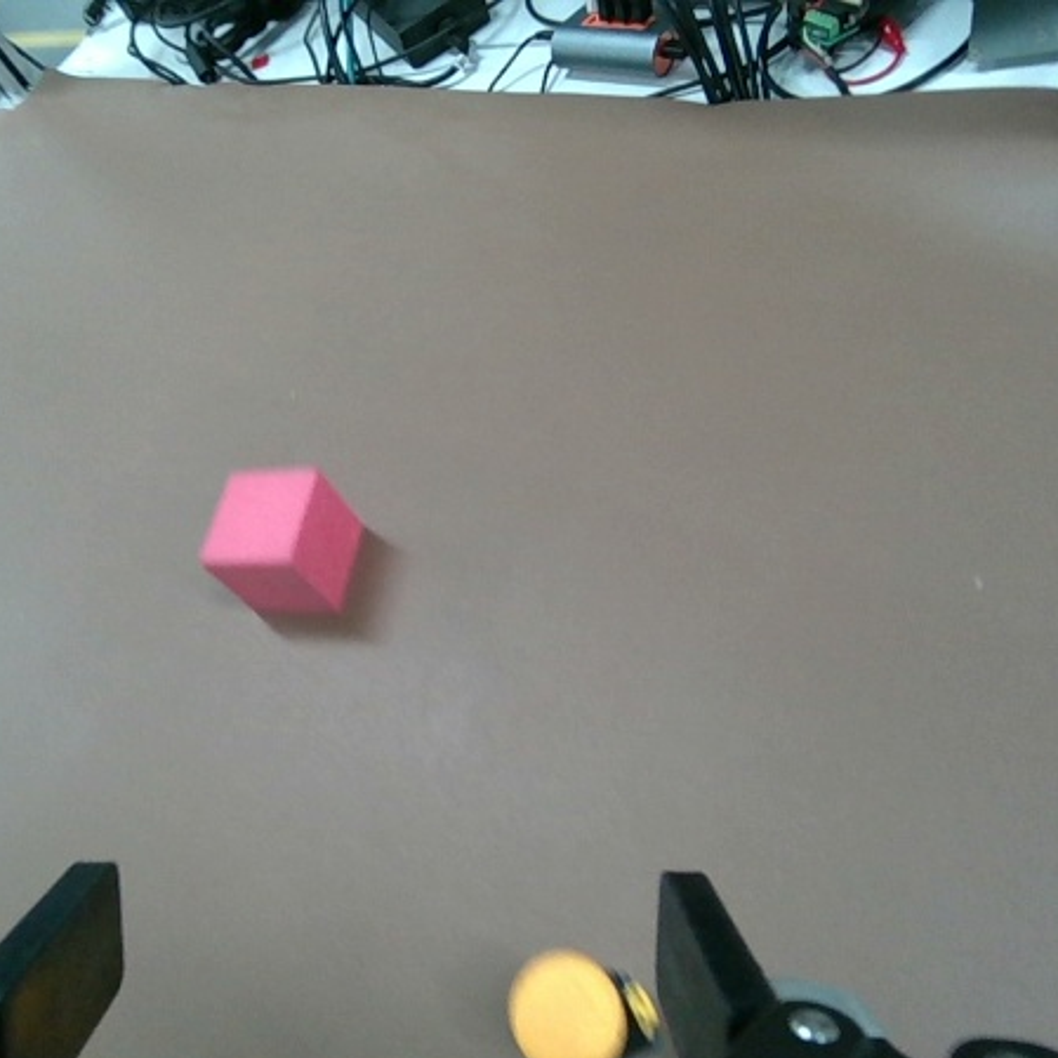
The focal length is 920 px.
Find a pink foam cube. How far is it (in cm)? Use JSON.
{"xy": [286, 536], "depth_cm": 48.2}
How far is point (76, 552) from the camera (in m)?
0.630
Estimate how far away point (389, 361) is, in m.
0.611
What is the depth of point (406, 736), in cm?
46.5
